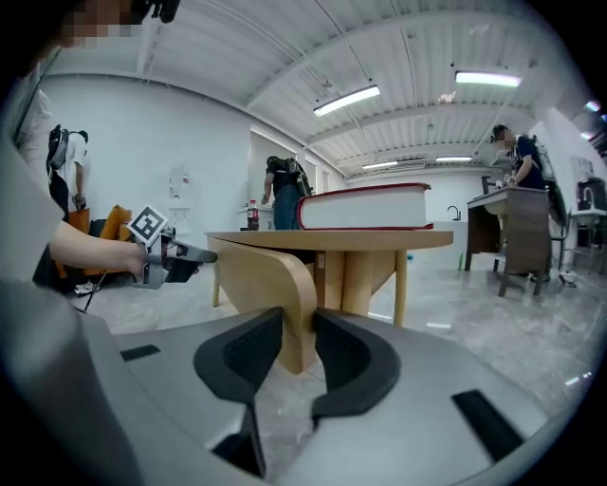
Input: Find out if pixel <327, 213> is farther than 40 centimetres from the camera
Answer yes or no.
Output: No.
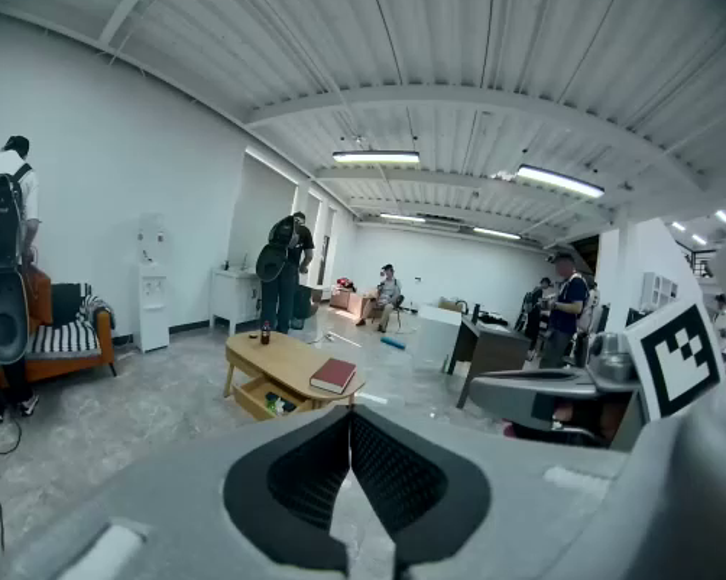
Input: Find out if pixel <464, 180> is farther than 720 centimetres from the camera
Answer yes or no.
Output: No.
